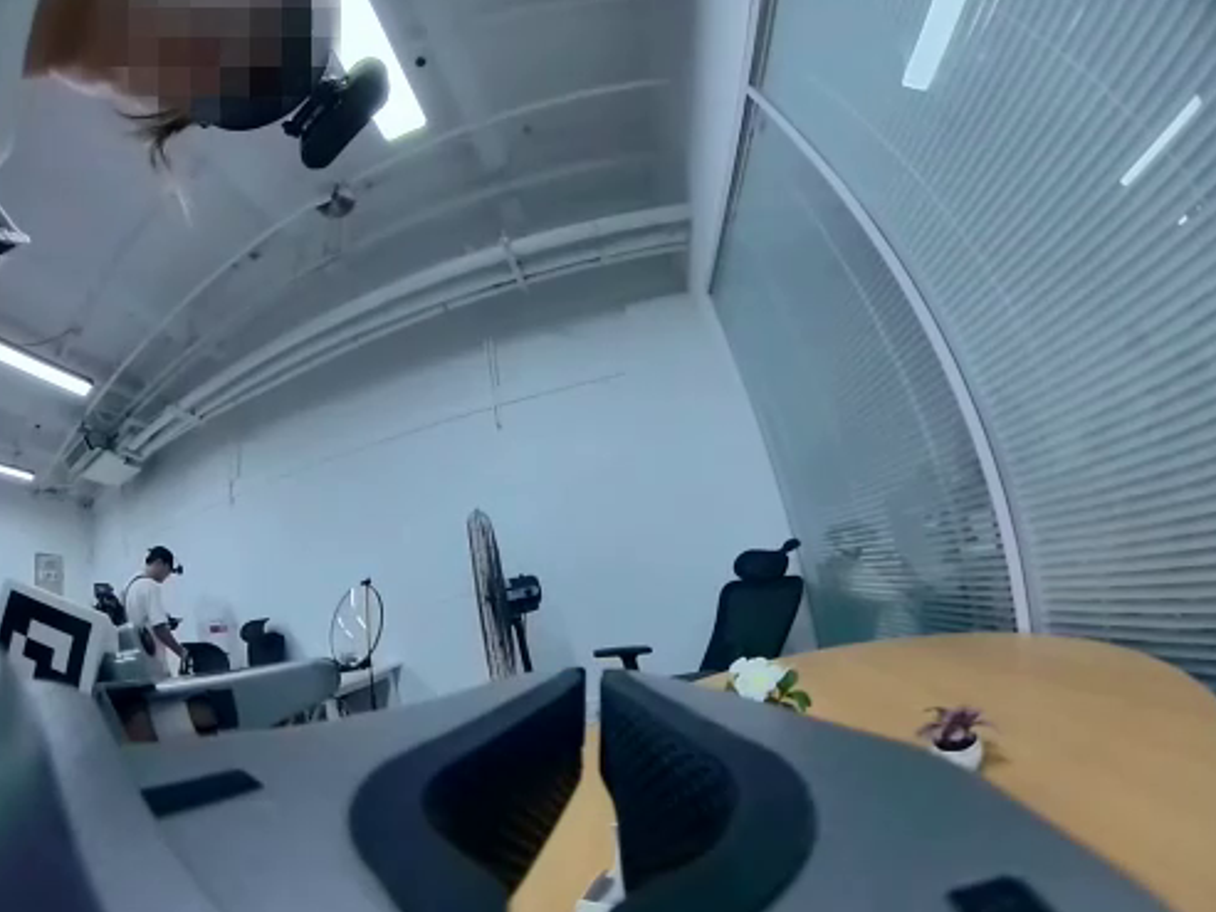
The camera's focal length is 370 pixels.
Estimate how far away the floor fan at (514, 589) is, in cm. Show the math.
Physical size ≈ 26.1 cm
Endpoints: (478, 595), (539, 586)
Size in pixels = √((539 - 478)² + (595 - 586)²) = 62 px
Depth = focal length × physical size / size in pixels = 370 × 26.1 / 62 = 155.8 cm
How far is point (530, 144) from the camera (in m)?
1.804
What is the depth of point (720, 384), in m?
1.997
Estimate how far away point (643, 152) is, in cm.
187.8
